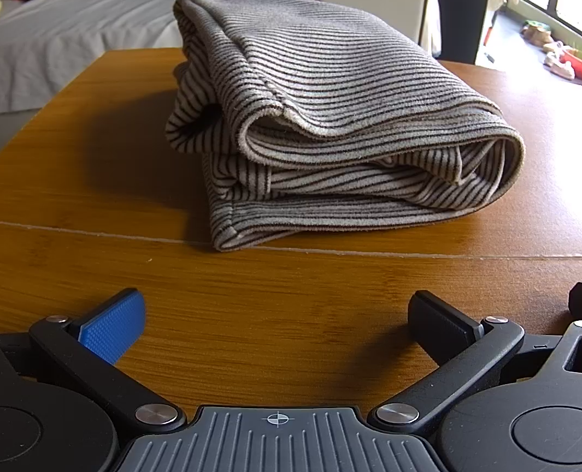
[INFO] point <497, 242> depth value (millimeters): 189
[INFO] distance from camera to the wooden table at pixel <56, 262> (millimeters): 169
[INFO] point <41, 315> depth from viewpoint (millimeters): 148
